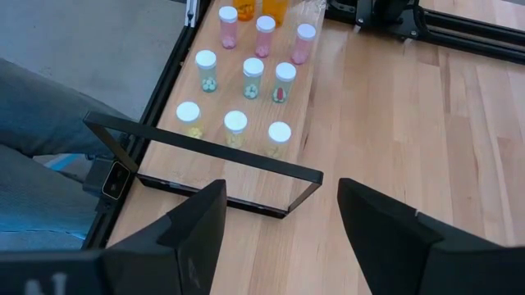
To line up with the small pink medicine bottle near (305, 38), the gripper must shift right.
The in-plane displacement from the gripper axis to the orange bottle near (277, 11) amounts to 1.4 centimeters right and 11.0 centimeters up.
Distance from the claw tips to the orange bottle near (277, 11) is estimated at 40.6 centimeters.
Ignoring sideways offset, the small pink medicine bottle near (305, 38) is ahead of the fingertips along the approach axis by 31.6 centimeters.
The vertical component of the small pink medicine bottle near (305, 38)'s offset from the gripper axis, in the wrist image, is 6.7 centimeters up.
